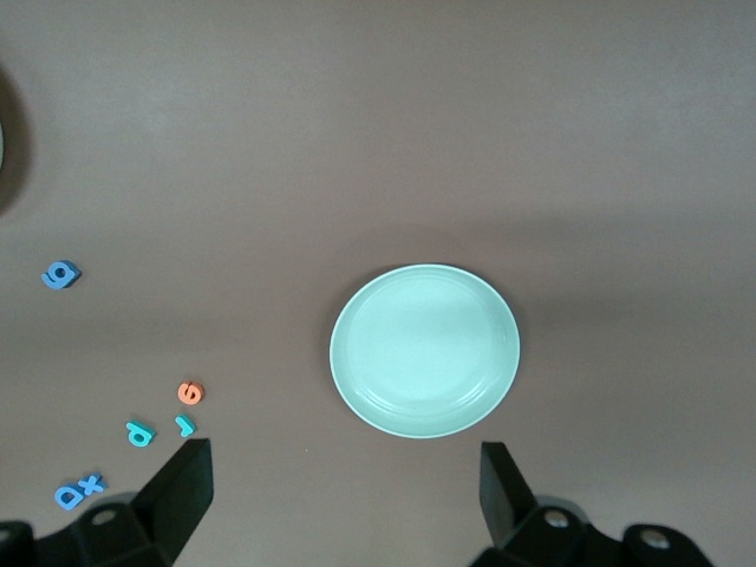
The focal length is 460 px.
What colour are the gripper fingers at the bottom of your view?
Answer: The gripper fingers are black.
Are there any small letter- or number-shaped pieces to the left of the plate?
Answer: Yes, there are.
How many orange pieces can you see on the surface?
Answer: There is one orange piece.
How far apart are the jaw tips and the green plate at x=423, y=351? Tell me briefly.
Answer: 340 mm, roughly.
